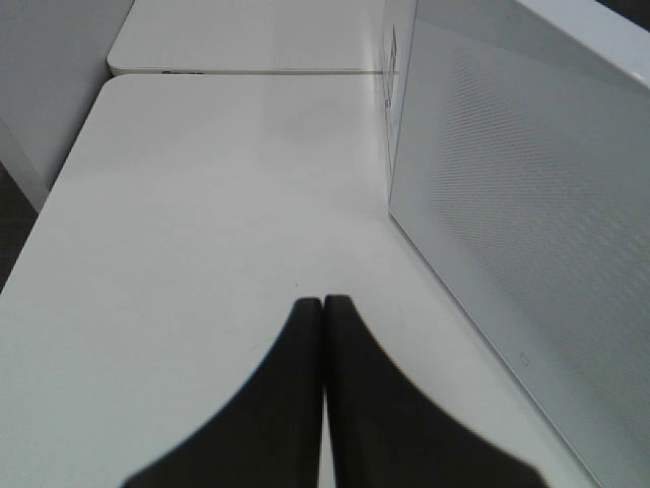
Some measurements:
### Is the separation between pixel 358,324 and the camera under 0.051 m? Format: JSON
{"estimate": false}

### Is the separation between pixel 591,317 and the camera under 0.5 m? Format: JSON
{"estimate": true}

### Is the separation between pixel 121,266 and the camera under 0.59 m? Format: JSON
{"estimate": true}

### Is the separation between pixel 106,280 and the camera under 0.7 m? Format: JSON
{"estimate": true}

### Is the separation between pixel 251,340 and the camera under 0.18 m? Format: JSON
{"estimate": false}

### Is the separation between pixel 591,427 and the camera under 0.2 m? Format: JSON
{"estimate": false}

